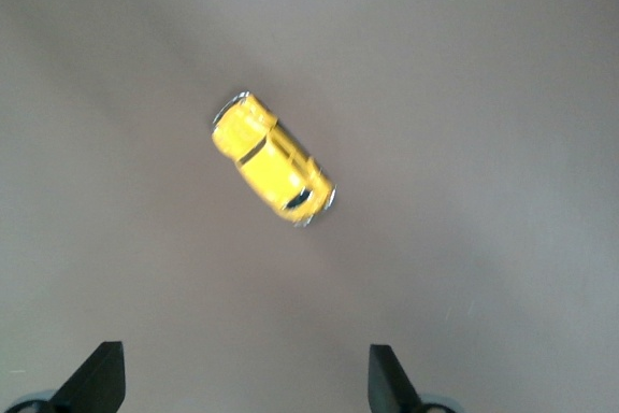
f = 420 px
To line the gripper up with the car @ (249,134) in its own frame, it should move 0.008 m left and 0.091 m up.
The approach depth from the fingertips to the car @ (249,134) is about 0.149 m.
